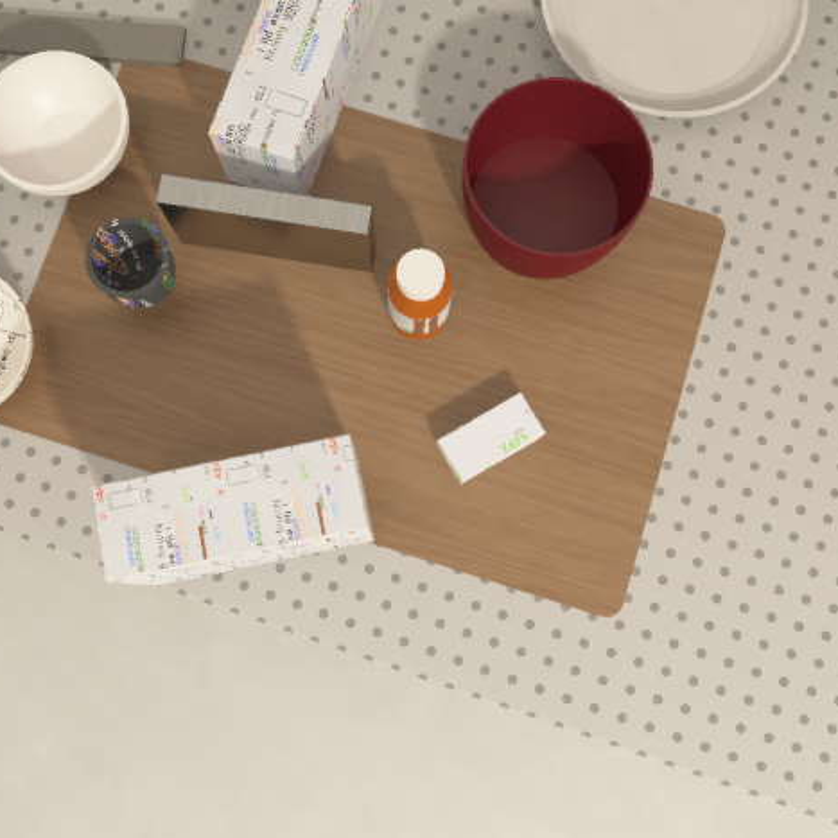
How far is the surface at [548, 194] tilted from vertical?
90°.
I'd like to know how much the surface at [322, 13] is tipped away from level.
0°.
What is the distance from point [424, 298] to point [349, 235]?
0.067 meters.
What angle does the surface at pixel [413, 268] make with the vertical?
90°.
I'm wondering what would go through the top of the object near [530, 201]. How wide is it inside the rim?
0.120 meters.
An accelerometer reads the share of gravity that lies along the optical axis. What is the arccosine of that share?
11°.
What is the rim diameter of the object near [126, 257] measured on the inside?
0.047 meters.
